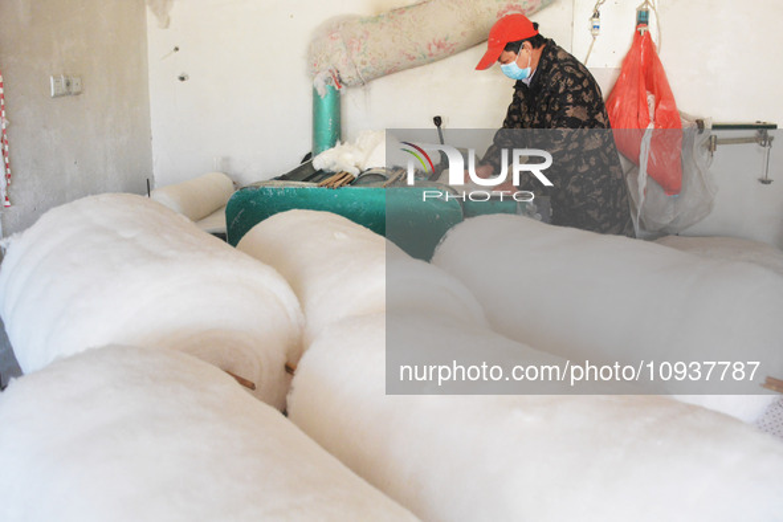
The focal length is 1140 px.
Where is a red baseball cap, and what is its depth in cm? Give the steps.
Pixel: (505, 36)
Edges: (476, 66), (526, 16)
Size in the image = sqrt((526 - 476)^2 + (66 - 16)^2) = 71 px
Actual size ≈ 26.1 cm
Depth = focal length * actual size / size in the image = 1140 * 26.1 / 71 = 419.1 cm
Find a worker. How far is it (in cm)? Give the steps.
Pixel: (558, 129)
Edges: (505, 17), (606, 232)
Size in the image = sqrt((606 - 505)^2 + (232 - 17)^2) = 238 px
Actual size ≈ 86.1 cm
Depth = focal length * actual size / size in the image = 1140 * 86.1 / 238 = 412.4 cm
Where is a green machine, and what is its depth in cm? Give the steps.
Pixel: (363, 207)
Edges: (231, 199), (514, 212)
Size in the image = sqrt((514 - 231)^2 + (212 - 199)^2) = 283 px
Actual size ≈ 94.8 cm
Depth = focal length * actual size / size in the image = 1140 * 94.8 / 283 = 381.9 cm
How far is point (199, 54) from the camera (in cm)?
561.8
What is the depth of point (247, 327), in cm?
262.4
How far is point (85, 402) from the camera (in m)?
2.22
